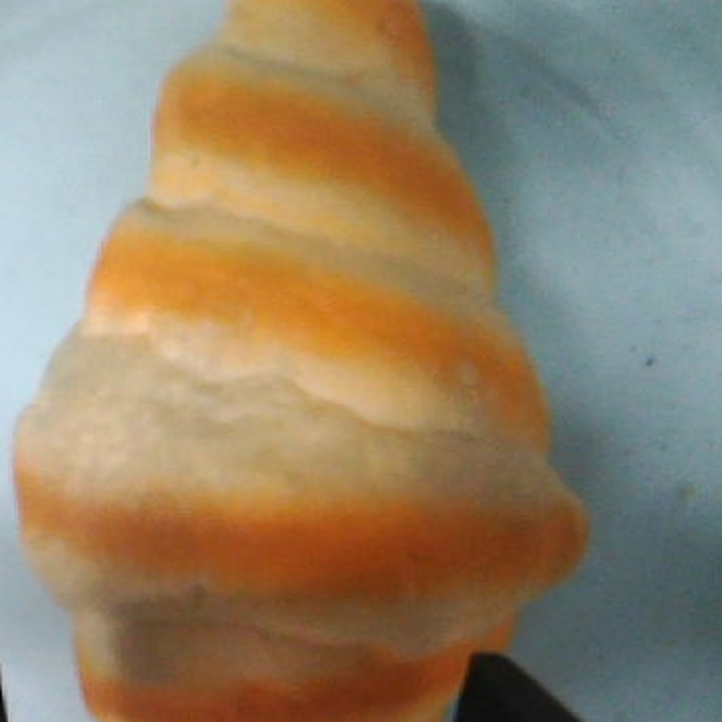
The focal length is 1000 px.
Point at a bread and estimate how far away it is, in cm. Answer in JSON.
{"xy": [295, 503], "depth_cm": 12.0}
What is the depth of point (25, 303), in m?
0.17
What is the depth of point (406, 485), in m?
0.12
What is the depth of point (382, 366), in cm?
12.6
